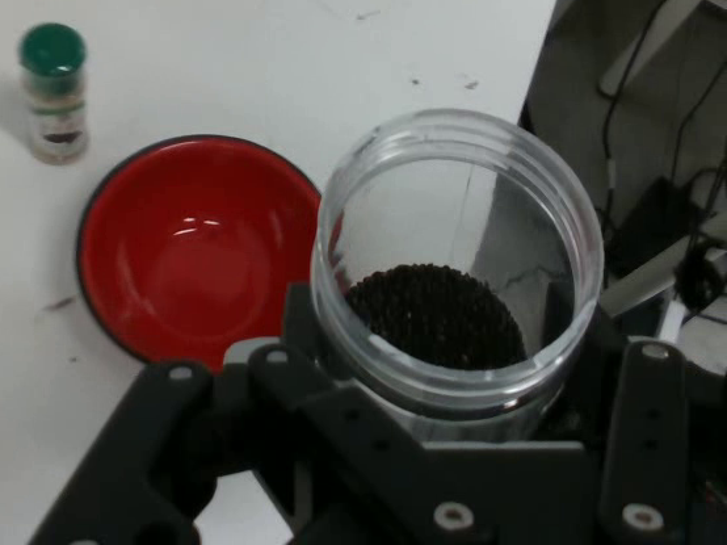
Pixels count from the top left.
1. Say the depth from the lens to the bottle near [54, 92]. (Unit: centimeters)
I'd estimate 45.8 cm.
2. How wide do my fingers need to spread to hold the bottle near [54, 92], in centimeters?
It measures about 3.5 cm.
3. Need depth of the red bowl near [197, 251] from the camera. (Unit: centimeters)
Roughly 51.7 cm.
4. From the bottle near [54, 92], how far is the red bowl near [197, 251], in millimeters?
Estimated: 132 mm.
